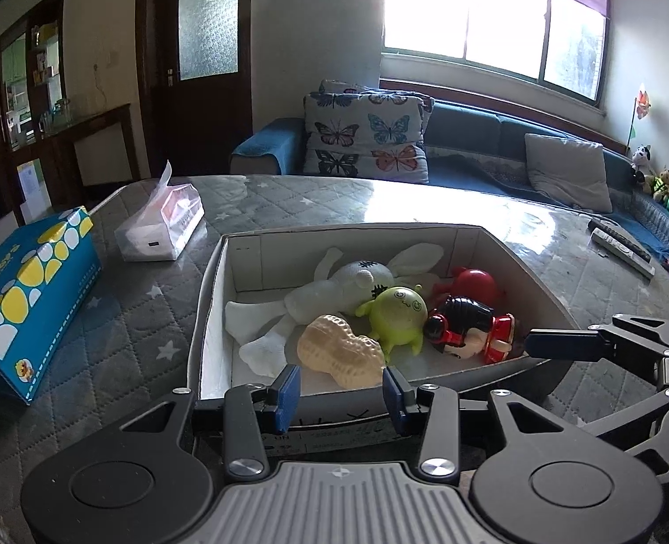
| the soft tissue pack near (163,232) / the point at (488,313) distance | 14.4 in. |
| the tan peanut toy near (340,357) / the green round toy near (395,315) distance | 2.3 in. |
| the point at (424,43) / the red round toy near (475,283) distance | 104.4 in. |
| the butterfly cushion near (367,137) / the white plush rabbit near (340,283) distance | 55.8 in. |
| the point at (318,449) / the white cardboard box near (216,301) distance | 5.1 in. |
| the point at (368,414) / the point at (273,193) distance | 18.4 in. |
